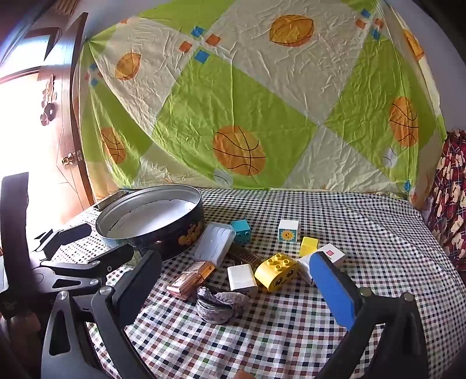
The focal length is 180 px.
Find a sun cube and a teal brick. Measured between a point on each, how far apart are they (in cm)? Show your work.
Sun cube: pixel (288, 230), depth: about 32.5 cm
Teal brick: pixel (241, 231), depth: about 33.2 cm
Difference in the image plane: about 9.0 cm
Depth difference = 33.2 - 32.5 = 0.7 cm
Total distance = sqrt(difference in the image plane^2 + depth difference^2) = sqrt(9.0^2 + 0.7^2) = 9.0 cm
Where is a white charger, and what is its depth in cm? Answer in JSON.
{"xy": [242, 277], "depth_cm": 24.1}
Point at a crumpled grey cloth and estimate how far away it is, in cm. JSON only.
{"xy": [218, 303], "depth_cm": 19.3}
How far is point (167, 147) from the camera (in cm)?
56.4
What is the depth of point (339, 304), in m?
0.066
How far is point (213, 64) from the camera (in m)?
0.400
